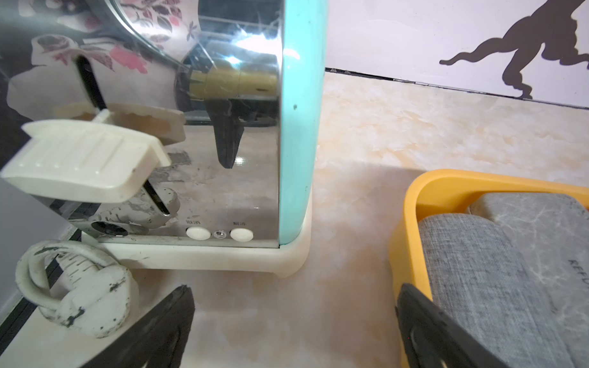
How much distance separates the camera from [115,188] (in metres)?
0.07

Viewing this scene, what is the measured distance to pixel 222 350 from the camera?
5.93 inches

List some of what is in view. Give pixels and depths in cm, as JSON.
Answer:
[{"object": "marbled grey case", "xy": [530, 218], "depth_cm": 15.1}, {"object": "grey fabric case", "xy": [481, 276], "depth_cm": 12.1}]

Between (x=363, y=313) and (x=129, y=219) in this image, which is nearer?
(x=129, y=219)

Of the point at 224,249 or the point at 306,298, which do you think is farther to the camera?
the point at 306,298

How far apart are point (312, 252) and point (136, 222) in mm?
135

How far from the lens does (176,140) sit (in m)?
0.09

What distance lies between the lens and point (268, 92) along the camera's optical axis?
0.08 meters

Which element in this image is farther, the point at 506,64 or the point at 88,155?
the point at 506,64

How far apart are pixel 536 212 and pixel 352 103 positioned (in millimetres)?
243

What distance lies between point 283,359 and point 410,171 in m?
0.23

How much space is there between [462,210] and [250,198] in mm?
175

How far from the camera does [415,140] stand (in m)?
0.30

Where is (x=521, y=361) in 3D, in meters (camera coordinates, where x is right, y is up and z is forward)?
(0.101, -0.074, 0.100)

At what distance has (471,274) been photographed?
0.12 metres

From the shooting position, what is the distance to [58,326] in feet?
0.49

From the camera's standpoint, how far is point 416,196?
152 mm

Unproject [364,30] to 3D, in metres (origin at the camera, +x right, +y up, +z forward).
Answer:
(0.124, 0.259, 0.382)
